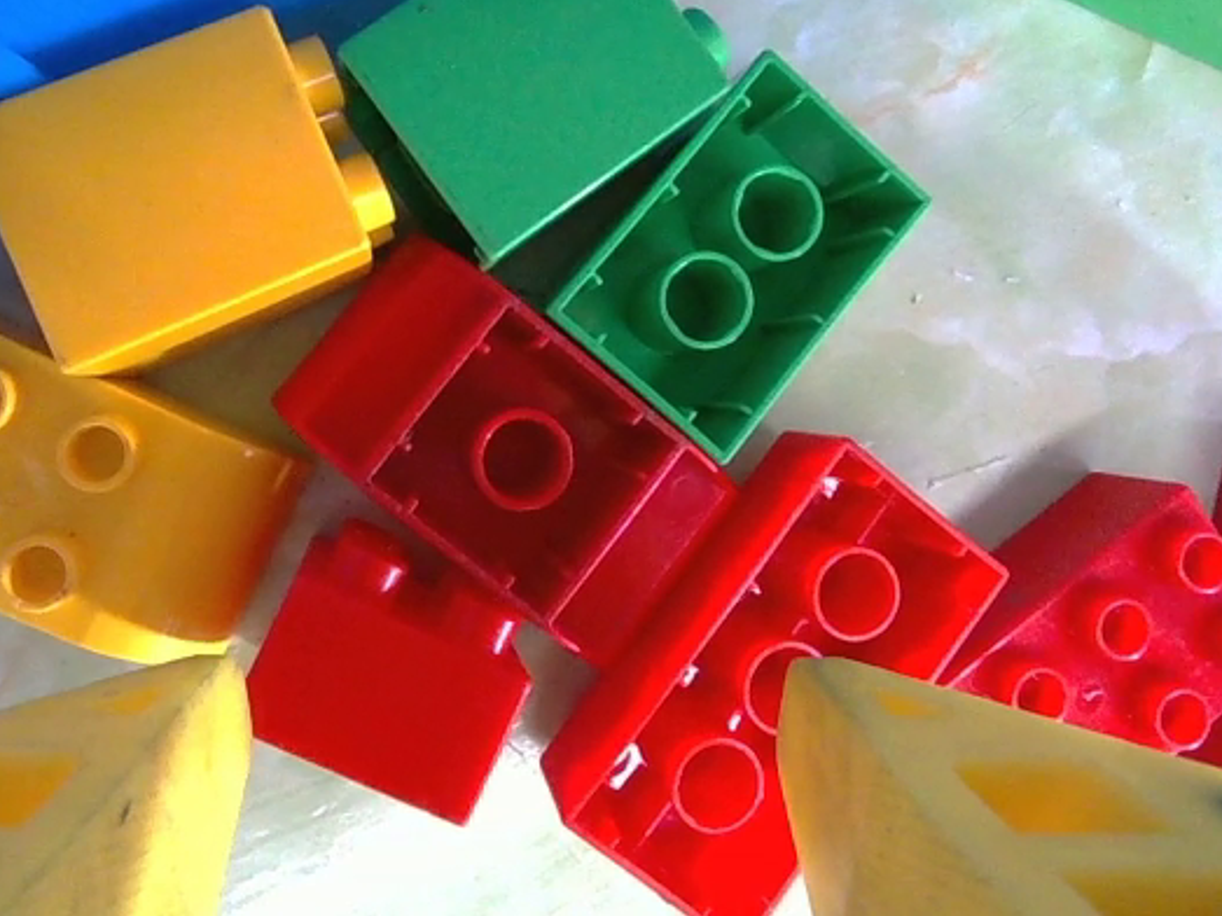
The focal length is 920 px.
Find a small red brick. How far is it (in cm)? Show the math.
Position in the image: (389, 669)
Opposite edges: (278, 614), (512, 721)
Size in pixels = sqrt((512 - 278)^2 + (721 - 614)^2) = 257 px
Actual size ≈ 3.1 cm
Distance from the camera = focal length * actual size / size in pixels = 920 * 3.1 / 257 = 11.1 cm
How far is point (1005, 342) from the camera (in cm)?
15.4
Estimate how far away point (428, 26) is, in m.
0.111
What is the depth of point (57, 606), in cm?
11.3
